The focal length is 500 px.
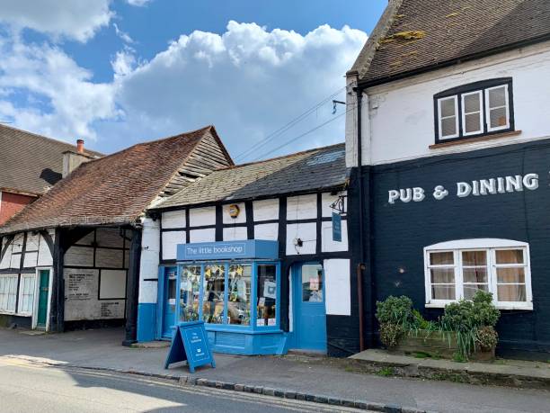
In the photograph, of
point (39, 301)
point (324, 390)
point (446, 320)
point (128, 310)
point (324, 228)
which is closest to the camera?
point (324, 390)

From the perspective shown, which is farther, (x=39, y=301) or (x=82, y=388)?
(x=39, y=301)

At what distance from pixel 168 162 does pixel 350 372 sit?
37.3 ft

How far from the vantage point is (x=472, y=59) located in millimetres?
10727

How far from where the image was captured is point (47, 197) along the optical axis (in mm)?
22734

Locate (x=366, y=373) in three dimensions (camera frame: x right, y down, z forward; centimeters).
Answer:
(179, 327, 978)

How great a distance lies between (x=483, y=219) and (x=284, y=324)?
535 cm

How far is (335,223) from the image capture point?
11.6 metres

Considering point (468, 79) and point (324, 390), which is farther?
point (468, 79)

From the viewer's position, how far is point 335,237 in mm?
11523

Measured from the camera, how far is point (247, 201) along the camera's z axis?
13719mm

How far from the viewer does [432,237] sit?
10883 mm

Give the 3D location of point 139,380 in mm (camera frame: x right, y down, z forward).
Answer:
(-2652, 3401, 9797)

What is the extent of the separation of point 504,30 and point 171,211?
1034 cm

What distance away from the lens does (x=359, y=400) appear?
7.77 m

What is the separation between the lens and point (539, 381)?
817cm

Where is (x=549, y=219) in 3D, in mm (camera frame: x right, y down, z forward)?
(5259, 258, 9570)

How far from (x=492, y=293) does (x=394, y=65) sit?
18.9 feet

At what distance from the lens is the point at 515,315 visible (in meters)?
9.73

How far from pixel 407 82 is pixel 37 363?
10986 mm

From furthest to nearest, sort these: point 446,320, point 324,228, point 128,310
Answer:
point 128,310 → point 324,228 → point 446,320

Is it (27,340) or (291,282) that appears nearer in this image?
(291,282)

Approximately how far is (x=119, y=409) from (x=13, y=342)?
1030cm
